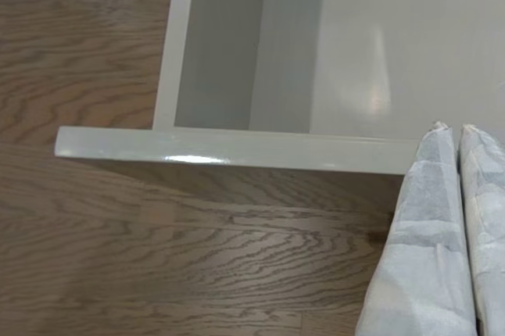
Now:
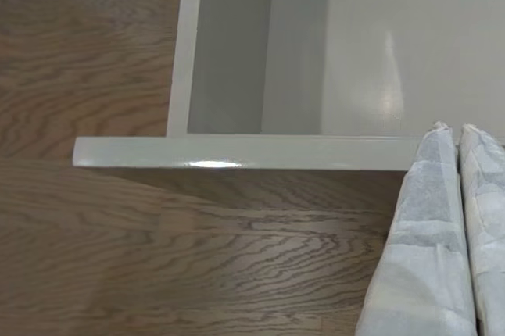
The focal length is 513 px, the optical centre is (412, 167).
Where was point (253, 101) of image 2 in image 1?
[242, 95]
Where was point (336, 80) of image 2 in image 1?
[327, 77]
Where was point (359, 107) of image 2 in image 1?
[349, 105]
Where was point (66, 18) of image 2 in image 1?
[49, 0]
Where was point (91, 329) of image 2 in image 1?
[63, 320]
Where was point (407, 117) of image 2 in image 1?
[397, 118]
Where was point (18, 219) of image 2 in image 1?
out of view
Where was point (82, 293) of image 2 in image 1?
[55, 283]
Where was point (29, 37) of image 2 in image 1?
[9, 18]
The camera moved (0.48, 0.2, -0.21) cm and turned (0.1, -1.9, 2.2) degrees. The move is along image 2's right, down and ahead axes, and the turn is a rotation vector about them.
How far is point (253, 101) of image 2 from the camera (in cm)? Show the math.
In image 1: (242, 95)
Lens distortion: small
With the camera's turn undone = (242, 95) rotated by (-0.1, 1.9, -2.2) degrees = (258, 103)
Disparity in x = 258 − 253 = 5 px, too small to triangulate
Depth ≈ 50.8 cm
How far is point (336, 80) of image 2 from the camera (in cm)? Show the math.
In image 1: (327, 77)
Lens distortion: small
With the camera's turn undone = (327, 77) rotated by (-0.1, 1.9, -2.2) degrees = (341, 81)
Disparity in x = 341 − 336 = 5 px, too small to triangulate
Depth ≈ 53.4 cm
